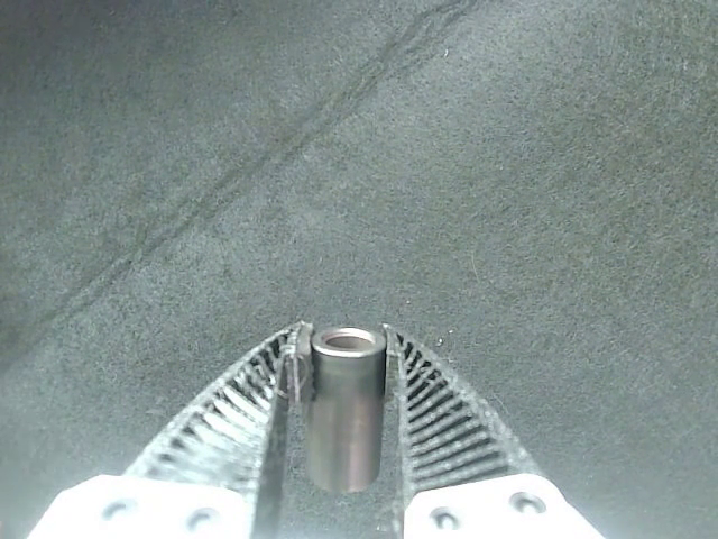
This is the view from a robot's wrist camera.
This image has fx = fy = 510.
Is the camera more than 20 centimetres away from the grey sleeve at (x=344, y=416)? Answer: No
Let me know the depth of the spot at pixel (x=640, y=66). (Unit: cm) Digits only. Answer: 19.7
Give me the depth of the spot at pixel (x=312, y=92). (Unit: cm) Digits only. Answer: 22.5
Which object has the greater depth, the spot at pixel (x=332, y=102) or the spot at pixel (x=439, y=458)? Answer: spot at pixel (x=332, y=102)
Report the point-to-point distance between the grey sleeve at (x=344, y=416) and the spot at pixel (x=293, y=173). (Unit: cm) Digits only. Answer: 12.7
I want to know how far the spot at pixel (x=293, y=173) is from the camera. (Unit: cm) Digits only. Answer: 22.2
